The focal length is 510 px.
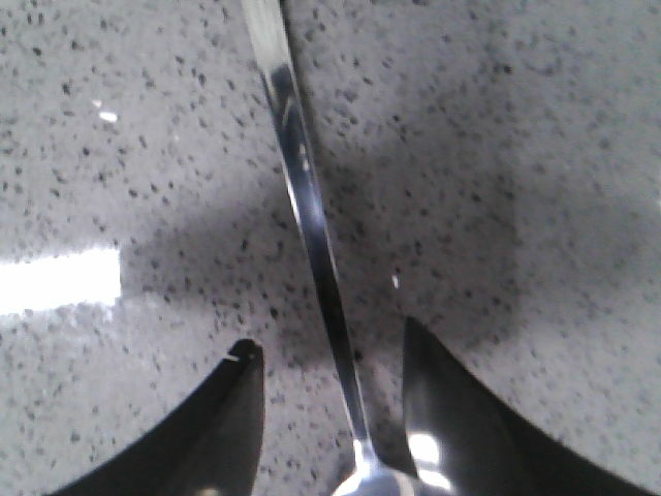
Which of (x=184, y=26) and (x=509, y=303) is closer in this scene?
(x=184, y=26)

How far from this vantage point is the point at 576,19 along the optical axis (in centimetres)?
13.2

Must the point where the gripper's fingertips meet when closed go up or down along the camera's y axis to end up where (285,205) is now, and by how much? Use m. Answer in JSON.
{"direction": "up", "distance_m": 0.040}

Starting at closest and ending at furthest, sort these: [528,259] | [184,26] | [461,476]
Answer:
[461,476] → [184,26] → [528,259]

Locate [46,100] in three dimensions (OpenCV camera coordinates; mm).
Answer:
(-68, -33, 124)

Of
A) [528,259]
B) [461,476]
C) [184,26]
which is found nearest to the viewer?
[461,476]

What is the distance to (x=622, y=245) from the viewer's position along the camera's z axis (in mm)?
147

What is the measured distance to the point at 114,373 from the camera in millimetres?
141

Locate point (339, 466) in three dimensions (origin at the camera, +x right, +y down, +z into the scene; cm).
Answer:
(0.4, 6.9, 15.4)

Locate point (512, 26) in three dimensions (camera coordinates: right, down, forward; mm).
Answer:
(47, -53, 131)

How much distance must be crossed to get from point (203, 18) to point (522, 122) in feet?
0.28

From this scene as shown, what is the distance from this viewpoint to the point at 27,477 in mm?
146

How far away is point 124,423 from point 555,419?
128 mm

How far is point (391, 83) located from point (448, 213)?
0.125ft

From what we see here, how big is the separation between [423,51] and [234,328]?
89 millimetres

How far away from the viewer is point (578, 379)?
0.15m

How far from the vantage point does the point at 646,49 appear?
13.5 centimetres

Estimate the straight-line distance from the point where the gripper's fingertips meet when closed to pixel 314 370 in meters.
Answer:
0.03

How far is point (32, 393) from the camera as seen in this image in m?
0.14

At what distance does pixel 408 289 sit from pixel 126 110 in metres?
0.09

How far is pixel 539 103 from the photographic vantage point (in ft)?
0.44

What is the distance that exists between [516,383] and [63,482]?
135mm

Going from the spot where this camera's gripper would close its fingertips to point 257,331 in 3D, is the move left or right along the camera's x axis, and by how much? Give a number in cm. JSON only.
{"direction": "left", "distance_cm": 2.2}

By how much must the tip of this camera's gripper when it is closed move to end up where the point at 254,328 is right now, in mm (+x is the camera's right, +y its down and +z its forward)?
(-23, -6, 26)

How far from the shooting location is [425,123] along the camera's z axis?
0.439 ft

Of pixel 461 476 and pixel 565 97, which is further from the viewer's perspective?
pixel 565 97
